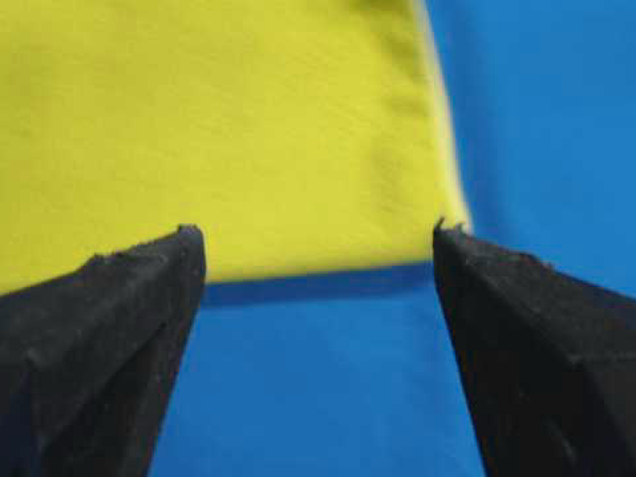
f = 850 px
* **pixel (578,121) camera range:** 30.3 cm.
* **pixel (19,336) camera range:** 8.8 cm.
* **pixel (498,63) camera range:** 31.0 cm.
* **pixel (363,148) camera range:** 29.6 cm.
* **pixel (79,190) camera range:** 28.9 cm.
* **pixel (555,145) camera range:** 30.0 cm.
